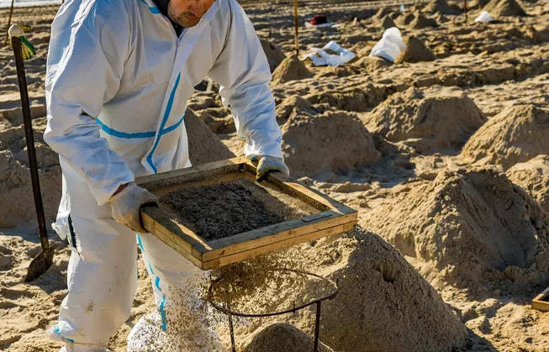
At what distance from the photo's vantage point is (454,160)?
6638 mm

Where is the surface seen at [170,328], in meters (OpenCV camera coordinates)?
(-0.42, 0.61, 3.20)

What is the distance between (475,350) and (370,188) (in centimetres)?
242

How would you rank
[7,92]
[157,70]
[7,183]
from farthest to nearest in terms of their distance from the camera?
[7,92] > [7,183] > [157,70]

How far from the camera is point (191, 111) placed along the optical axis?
6.26m

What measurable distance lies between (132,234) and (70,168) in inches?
12.4

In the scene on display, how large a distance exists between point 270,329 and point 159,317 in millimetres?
820

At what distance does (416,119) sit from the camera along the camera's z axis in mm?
7093

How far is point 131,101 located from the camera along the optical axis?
107 inches

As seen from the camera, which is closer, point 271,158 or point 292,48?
point 271,158

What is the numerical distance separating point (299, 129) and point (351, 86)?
8.54 feet

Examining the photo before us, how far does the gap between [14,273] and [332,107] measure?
14.3 ft

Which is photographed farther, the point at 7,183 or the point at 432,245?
the point at 7,183

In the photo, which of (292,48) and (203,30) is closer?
(203,30)

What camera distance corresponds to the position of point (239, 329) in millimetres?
3347

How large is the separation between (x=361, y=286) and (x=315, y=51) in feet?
24.5

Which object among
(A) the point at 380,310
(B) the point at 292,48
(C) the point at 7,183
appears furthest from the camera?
(B) the point at 292,48

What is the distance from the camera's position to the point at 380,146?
6827 mm

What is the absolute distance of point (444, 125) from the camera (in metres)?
7.08

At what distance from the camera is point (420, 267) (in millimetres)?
4408

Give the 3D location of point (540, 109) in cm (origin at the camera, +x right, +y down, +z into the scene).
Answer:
(209, -52, 657)

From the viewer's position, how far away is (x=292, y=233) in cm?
235

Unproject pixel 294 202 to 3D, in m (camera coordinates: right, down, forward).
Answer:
(0.07, 0.09, 2.75)
